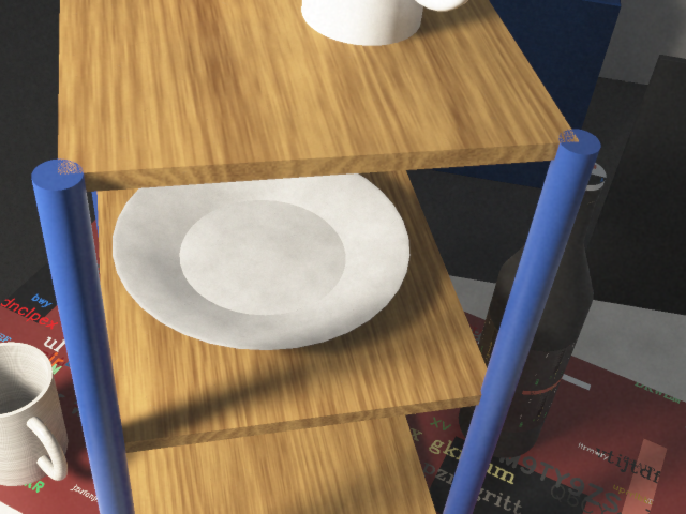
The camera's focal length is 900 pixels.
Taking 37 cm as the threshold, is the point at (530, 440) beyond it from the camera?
Yep.
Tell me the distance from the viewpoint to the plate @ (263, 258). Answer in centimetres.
65.1
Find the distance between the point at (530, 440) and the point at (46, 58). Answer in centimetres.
226.1
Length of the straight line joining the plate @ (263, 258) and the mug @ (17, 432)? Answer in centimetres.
24.1
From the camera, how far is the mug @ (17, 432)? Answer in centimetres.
70.3
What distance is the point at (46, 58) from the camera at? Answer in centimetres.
266.2
